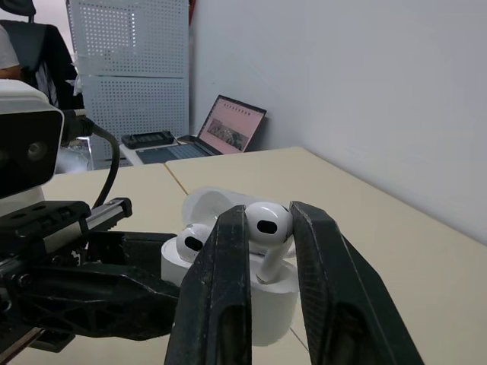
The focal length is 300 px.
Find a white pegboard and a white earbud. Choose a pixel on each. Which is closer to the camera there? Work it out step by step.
White pegboard: pixel (124, 37), depth ≈ 113.1 cm
White earbud: pixel (190, 241), depth ≈ 11.8 cm
Depths: 11.8 < 113.1
Closer to the camera: white earbud
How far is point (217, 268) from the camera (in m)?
0.066
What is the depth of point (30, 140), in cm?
12.2
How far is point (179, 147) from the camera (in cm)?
107.6
